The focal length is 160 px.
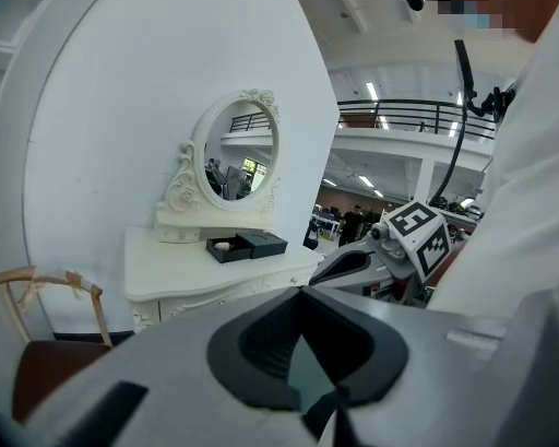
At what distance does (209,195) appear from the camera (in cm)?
83.6

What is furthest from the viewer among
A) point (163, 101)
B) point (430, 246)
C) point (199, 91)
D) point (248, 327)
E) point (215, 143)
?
point (215, 143)

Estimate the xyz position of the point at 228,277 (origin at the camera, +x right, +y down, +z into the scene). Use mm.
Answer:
(-192, 203, 605)

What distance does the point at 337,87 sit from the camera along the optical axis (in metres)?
3.369

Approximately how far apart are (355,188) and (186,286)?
18.821ft

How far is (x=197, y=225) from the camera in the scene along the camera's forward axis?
73.8 cm

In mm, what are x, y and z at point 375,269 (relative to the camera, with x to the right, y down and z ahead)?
(128, 64, 200)

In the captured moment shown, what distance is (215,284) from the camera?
1.748 ft

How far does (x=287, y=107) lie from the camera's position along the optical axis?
1.043 metres

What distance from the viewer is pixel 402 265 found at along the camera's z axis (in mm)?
179

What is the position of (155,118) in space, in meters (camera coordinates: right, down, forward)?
(-0.568, -0.454, 0.568)

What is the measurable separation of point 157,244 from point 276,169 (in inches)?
34.44

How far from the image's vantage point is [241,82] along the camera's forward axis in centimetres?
74.8

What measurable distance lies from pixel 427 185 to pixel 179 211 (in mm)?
3661

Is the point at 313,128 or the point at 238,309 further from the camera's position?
the point at 313,128

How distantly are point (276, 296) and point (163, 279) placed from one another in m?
0.510

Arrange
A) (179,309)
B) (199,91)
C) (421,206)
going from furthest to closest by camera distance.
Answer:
(199,91), (179,309), (421,206)

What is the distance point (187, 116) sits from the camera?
0.655 meters

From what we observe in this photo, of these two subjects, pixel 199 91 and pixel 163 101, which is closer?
pixel 163 101

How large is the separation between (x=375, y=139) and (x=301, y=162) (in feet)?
8.596

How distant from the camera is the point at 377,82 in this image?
2.757 m

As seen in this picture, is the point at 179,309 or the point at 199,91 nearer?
the point at 179,309

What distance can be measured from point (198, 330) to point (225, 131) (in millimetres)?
1000
